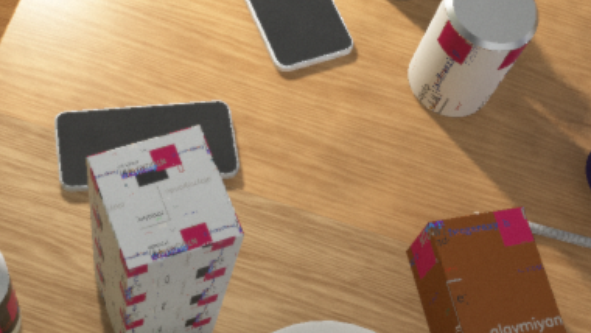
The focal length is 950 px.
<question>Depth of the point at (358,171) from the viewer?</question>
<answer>78.8 cm</answer>
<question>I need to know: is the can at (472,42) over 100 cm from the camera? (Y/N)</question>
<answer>N</answer>
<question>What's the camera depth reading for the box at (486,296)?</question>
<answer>68.6 cm</answer>
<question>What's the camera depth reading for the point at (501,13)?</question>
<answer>74.3 cm</answer>
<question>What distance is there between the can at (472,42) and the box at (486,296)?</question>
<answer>19.1 cm</answer>
